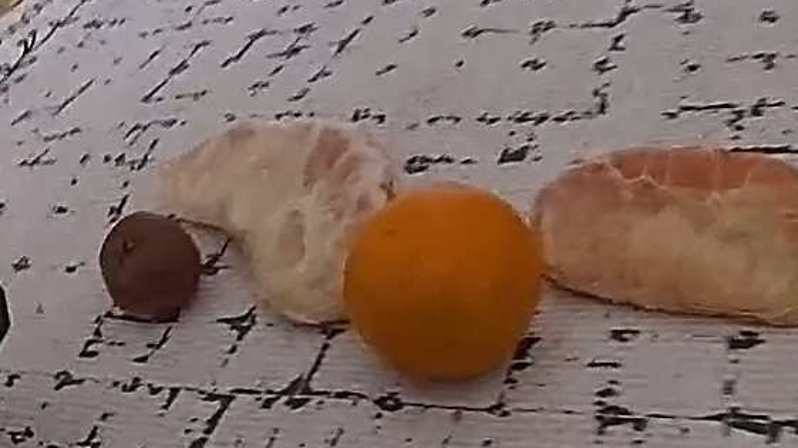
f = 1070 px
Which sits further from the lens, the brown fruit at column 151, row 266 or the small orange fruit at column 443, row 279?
the brown fruit
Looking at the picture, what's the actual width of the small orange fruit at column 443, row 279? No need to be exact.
37mm
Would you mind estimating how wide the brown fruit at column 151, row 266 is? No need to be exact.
25mm
